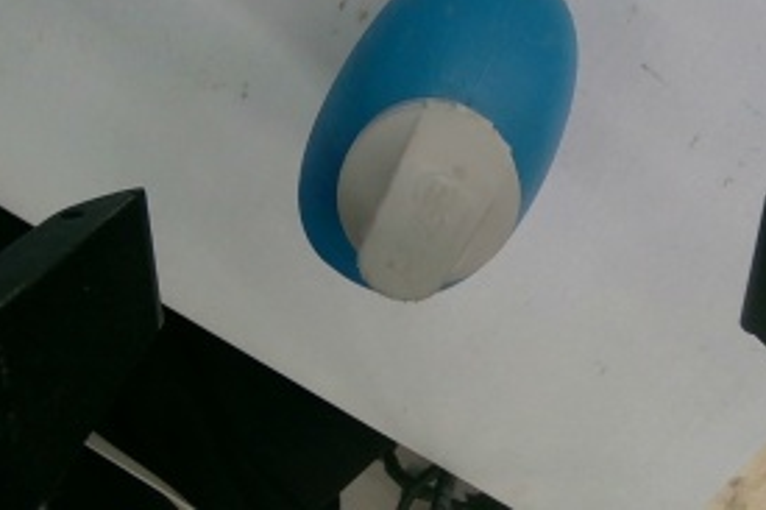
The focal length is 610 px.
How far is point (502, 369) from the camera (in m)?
0.33
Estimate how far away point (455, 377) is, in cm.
32.7
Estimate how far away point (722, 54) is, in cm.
28.3
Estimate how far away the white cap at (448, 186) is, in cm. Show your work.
Actual size ≈ 3.1 cm
Endpoints: (346, 227), (515, 161)
Size in pixels = √((515 − 346)² + (227 − 161)²) = 181 px
Distance = focal length × actual size ÷ size in pixels = 610 × 3.1 ÷ 181 = 10.4 cm
